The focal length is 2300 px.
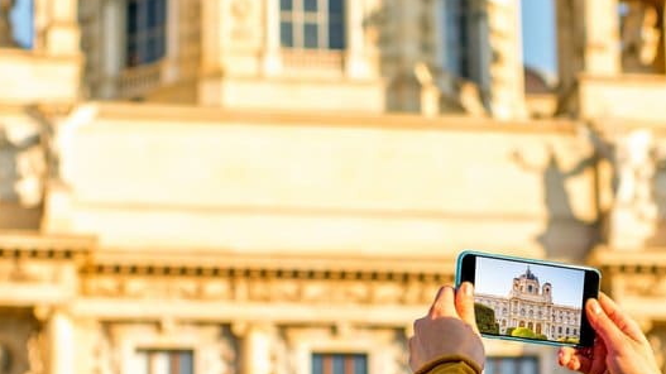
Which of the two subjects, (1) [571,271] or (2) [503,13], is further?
(2) [503,13]

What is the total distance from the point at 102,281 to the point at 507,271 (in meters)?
30.5

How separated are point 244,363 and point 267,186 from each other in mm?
2938

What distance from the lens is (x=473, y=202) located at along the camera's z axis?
3561 centimetres

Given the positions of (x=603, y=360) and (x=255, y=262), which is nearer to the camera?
(x=603, y=360)

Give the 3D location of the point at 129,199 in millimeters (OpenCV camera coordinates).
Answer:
(-3068, 185, 35053)

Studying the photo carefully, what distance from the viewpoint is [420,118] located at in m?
35.9

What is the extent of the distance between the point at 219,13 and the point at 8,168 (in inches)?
231

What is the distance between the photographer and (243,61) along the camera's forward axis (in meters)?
38.5

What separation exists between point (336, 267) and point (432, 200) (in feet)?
7.41

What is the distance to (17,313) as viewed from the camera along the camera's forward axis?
33414 mm

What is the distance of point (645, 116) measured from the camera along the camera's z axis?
119 ft

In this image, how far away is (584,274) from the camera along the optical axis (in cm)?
385

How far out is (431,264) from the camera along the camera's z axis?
34.3 m

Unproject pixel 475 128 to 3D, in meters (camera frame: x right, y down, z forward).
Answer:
(2.24, -0.92, 36.09)

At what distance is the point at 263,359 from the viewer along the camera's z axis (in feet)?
112

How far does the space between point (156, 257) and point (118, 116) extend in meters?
2.81

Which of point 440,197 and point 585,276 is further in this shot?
point 440,197

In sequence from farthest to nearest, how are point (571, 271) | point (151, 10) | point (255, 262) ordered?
point (151, 10) > point (255, 262) > point (571, 271)

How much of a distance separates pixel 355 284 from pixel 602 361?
99.3 feet

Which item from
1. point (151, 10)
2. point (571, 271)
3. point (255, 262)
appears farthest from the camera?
point (151, 10)

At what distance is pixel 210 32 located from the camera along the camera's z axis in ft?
127

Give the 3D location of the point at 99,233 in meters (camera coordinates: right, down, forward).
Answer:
(-3.48, 0.69, 34.59)
